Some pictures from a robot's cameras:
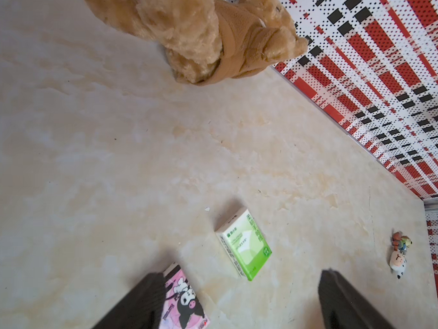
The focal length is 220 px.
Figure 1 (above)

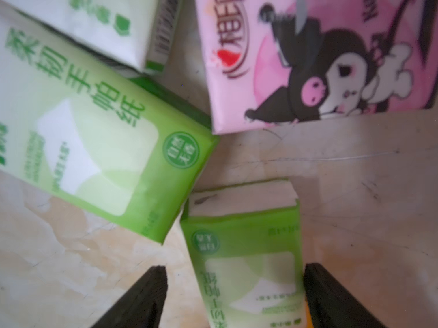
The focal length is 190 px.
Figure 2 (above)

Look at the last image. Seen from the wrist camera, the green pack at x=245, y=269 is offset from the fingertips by 6 mm to the right.
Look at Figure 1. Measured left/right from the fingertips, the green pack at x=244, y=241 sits 5 mm to the right.
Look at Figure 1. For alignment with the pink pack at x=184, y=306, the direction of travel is left.
